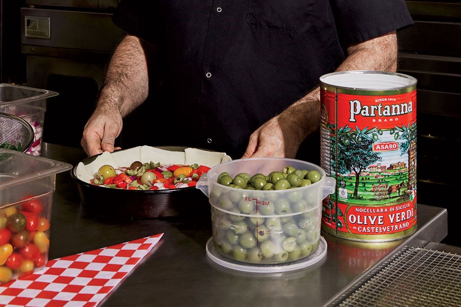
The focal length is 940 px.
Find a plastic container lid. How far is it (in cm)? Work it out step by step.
Position in the image: (267, 267)
Edge pixels: (212, 261), (324, 257)
Apparent size = √((324 - 212)² + (261 - 257)²) = 112 px
Actual size ≈ 17.0 cm
Depth = focal length · actual size / apparent size = 940 · 17.0 / 112 = 142.7 cm
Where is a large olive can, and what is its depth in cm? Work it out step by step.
Position in the image: (369, 155)
Edge pixels: (366, 72), (372, 241)
Apparent size = √((372 - 366)² + (241 - 72)²) = 169 px
Actual size ≈ 26.0 cm
Depth = focal length · actual size / apparent size = 940 · 26.0 / 169 = 144.6 cm
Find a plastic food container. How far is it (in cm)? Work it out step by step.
Position in the image: (266, 218)
Edge pixels: (211, 212), (320, 224)
Apparent size = √((320 - 211)² + (224 - 212)²) = 110 px
Actual size ≈ 16.4 cm
Depth = focal length · actual size / apparent size = 940 · 16.4 / 110 = 140.1 cm
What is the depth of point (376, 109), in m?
1.412
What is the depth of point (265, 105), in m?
2.071
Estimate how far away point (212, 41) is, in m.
2.057
